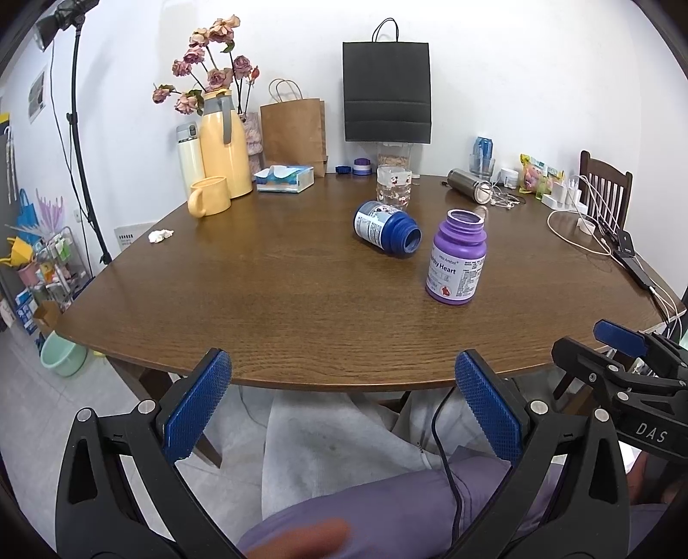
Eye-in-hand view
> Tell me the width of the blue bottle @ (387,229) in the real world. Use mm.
62 millimeters
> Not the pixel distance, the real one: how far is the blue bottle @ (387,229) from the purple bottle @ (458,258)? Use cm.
12.4 centimeters
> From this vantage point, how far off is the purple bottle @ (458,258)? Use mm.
255 millimeters
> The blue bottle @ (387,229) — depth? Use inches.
14.0 inches
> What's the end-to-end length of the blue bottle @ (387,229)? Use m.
0.107 meters
